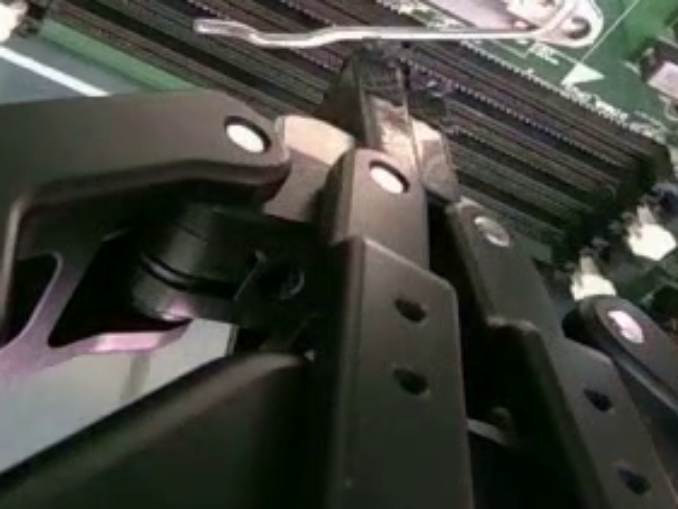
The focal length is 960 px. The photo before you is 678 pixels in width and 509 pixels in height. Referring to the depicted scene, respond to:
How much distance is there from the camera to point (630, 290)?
25.2 cm

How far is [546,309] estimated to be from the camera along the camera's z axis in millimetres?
116

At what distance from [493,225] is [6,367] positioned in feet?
0.22

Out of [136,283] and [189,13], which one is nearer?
[136,283]

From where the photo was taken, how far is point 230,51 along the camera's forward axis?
0.666 feet

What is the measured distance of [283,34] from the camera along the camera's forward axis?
0.20 metres

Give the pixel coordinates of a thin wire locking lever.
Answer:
(281, 37)

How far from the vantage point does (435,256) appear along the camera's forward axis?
122 mm

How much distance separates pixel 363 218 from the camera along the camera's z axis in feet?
0.35

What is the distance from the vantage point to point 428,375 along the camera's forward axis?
0.09m

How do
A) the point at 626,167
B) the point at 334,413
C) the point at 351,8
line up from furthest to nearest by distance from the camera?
the point at 626,167 > the point at 351,8 > the point at 334,413

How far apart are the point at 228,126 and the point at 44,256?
0.03 meters

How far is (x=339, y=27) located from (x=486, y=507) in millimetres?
132

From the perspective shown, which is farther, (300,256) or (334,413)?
(300,256)

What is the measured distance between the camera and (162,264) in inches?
4.21

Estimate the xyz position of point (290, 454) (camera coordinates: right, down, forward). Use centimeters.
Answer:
(-0.4, 1.6, 7.9)

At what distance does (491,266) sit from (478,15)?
8.9 cm

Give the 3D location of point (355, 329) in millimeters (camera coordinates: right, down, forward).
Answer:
(1, 7, 86)
